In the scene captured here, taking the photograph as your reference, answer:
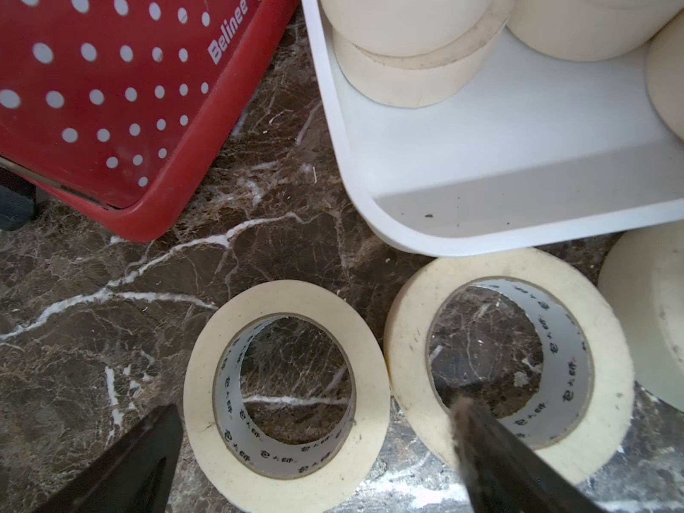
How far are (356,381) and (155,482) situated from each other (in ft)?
0.321

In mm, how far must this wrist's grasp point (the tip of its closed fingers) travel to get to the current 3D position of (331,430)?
104

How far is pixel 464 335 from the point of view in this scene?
0.193 meters

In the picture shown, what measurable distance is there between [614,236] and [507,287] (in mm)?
87

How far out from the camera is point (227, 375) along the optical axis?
0.170m

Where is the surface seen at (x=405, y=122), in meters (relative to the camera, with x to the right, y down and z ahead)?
(0.046, -0.092, 0.217)

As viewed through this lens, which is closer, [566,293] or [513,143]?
[566,293]

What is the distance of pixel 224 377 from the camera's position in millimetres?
167

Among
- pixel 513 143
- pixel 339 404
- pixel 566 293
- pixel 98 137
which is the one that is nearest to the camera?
pixel 98 137

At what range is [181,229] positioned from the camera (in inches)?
8.28

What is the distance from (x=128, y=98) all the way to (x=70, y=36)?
0.031m

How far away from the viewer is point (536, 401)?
18.0 centimetres

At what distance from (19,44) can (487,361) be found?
26.5 cm

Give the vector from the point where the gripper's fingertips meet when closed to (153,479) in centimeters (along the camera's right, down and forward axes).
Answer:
(-4.6, 1.0, -1.7)

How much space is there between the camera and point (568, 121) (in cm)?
21.2

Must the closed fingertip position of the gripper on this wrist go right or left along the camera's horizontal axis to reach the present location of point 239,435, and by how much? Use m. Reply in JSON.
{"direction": "left", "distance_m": 0.052}

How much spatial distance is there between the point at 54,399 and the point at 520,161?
1.204 ft

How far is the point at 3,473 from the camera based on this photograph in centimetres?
18.4

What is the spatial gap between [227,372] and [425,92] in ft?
0.707

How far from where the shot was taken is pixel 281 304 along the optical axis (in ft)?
0.533

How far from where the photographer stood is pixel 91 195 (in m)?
0.153

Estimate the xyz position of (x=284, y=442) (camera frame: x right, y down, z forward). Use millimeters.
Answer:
(-38, 113, 184)

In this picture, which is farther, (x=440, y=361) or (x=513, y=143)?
(x=513, y=143)

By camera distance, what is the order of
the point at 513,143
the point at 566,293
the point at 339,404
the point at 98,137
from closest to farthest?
the point at 98,137
the point at 566,293
the point at 339,404
the point at 513,143

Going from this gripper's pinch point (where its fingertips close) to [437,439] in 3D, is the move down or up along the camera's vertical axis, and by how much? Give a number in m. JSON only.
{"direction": "down", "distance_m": 0.036}

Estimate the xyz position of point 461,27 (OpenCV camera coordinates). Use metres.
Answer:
(0.069, -0.126, 0.175)

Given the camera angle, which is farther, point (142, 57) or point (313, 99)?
point (313, 99)
